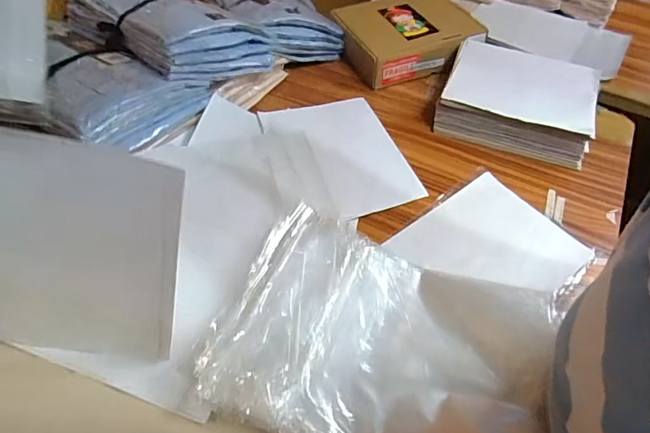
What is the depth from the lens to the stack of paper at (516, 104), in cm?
85.9
